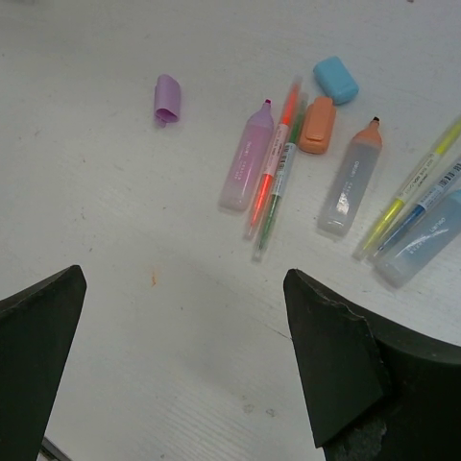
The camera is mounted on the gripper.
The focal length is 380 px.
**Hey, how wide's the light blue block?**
0.9 inches

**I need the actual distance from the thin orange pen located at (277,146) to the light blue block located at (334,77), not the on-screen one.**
3.0 inches

